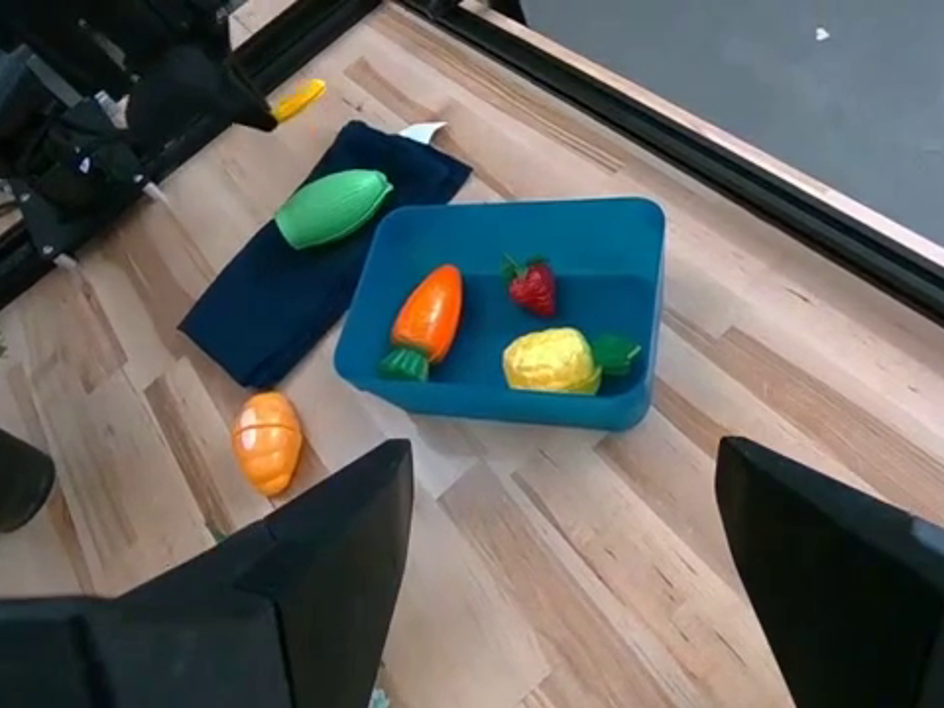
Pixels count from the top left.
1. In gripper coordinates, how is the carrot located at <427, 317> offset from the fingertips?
6.5 cm to the left, 6.7 cm down, 29.8 cm forward
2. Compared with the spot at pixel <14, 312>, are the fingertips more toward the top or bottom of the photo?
bottom
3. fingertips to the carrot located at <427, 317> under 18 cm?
no
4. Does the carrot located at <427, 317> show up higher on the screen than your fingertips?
yes
